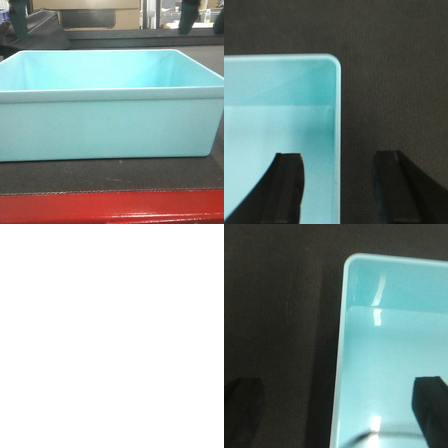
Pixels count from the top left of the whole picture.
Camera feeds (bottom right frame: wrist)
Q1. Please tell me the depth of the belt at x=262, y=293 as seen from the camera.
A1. ~29.1 centimetres

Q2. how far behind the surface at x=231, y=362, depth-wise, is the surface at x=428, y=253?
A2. ~4.8 centimetres

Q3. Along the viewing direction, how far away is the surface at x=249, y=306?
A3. ~28.6 centimetres

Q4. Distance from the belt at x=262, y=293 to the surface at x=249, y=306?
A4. ~2.3 centimetres

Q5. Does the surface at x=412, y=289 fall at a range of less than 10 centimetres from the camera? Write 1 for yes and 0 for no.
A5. 0

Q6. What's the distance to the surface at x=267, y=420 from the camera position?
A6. ~25.4 centimetres

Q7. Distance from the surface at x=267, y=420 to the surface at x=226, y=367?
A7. ~7.6 centimetres

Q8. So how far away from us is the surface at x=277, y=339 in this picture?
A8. ~27.7 centimetres

